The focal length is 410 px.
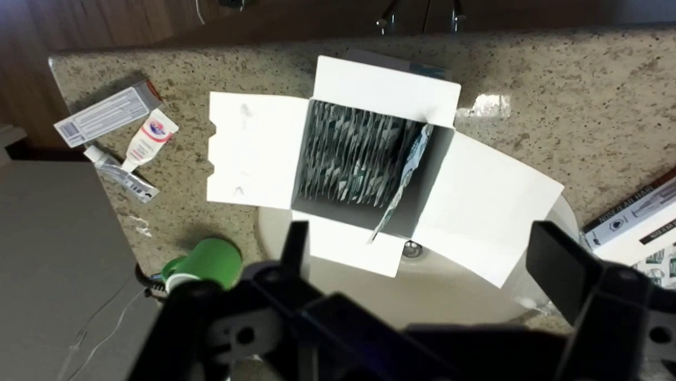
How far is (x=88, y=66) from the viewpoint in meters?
0.483

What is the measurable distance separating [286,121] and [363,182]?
0.262ft

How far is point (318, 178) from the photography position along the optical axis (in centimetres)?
33.3

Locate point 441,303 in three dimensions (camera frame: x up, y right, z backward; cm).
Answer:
(-16.3, 14.9, -58.3)

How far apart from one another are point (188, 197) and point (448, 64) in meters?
0.376

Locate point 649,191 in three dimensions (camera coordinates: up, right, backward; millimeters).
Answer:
(-1, 317, -412)

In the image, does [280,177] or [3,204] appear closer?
[280,177]

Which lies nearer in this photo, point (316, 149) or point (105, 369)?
point (316, 149)

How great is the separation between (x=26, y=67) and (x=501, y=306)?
5.983 ft

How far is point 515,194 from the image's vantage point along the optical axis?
260 mm

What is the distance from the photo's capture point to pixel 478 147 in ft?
0.846

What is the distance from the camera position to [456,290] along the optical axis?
1.843 feet

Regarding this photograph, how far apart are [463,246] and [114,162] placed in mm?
464

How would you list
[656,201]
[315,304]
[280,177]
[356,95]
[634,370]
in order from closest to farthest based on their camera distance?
[634,370] < [315,304] < [356,95] < [280,177] < [656,201]

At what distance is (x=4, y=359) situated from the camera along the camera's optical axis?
76.8 centimetres

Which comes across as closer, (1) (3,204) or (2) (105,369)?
(2) (105,369)

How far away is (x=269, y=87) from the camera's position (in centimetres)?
44.6

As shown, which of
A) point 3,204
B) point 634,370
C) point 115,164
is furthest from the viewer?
point 3,204

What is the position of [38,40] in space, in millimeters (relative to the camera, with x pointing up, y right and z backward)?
(541, -1079, -1473)

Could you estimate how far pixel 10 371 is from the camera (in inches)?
29.32

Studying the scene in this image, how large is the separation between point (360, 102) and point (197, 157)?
31.7 centimetres

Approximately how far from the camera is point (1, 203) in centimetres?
133.3

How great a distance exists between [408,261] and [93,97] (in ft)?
1.495
